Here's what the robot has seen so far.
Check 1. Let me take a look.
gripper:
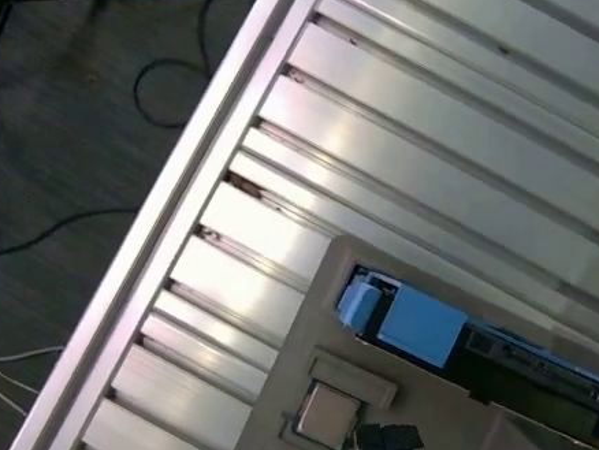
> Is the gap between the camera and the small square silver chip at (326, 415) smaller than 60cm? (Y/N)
Y
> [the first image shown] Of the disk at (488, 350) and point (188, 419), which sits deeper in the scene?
point (188, 419)
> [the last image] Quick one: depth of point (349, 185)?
35.5cm
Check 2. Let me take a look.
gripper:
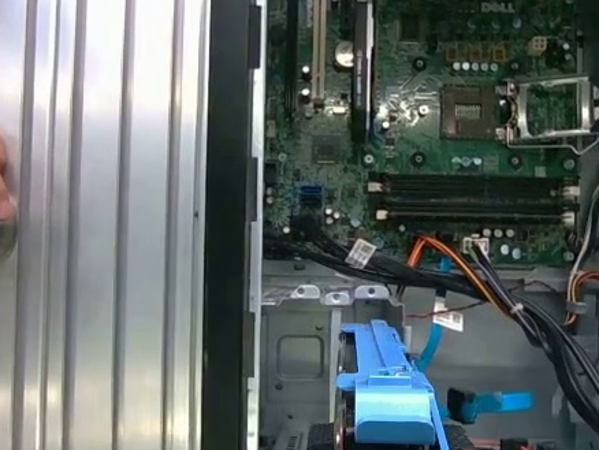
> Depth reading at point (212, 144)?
26.5cm
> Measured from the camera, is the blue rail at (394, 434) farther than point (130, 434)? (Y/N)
N
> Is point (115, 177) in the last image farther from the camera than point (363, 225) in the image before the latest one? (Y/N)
Y
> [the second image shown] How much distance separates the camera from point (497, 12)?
41.7cm
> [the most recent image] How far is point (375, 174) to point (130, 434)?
28.1cm
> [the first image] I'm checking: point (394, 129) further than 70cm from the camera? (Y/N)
N
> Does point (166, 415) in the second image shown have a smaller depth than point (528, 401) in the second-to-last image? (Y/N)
N
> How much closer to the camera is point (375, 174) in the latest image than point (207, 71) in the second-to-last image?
83.0cm
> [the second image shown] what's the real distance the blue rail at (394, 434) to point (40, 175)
42.0cm
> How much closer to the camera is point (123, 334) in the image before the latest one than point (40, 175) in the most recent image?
9.8cm
